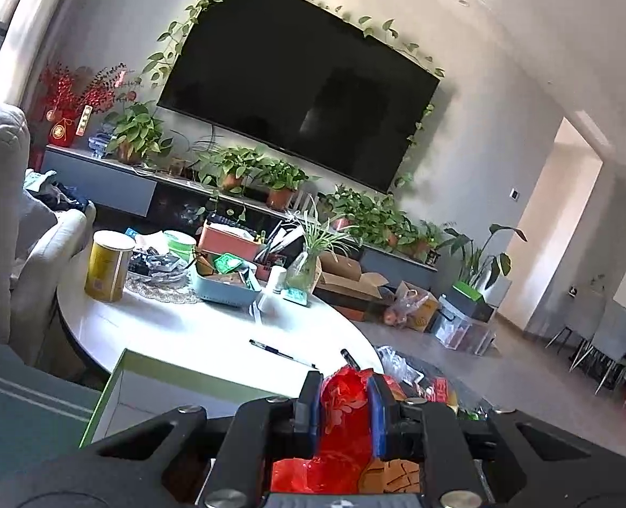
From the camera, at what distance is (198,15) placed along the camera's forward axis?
1.772m

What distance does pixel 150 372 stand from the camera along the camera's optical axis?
320mm

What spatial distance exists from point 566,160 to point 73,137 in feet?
13.220

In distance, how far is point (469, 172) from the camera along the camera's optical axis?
271.0cm

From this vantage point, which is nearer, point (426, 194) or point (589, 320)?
point (426, 194)

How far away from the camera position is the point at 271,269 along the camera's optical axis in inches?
41.51

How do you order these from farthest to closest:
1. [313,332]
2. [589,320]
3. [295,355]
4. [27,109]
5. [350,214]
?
[589,320] > [350,214] > [27,109] > [313,332] > [295,355]

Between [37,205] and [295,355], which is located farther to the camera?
[295,355]

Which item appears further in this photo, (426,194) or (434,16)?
(426,194)

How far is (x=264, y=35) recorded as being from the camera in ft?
6.321

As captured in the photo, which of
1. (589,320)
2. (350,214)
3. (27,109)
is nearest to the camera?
(27,109)

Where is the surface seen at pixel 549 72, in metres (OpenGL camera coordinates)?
(1.758, 1.437, -2.457)

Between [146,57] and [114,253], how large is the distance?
1631 millimetres

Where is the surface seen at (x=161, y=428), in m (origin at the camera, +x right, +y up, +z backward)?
(-0.036, -0.040, -0.083)

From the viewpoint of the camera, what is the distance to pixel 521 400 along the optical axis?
2.081 m

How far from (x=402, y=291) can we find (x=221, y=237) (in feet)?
5.508

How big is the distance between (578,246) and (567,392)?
1653mm

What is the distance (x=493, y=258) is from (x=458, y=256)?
0.862ft

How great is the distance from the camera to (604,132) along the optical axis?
2800mm

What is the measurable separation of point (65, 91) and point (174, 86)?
58.2 centimetres

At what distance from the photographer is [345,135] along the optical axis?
2300 mm

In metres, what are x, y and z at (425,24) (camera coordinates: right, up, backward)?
(0.675, 1.468, -2.177)

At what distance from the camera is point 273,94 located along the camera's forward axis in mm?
2077
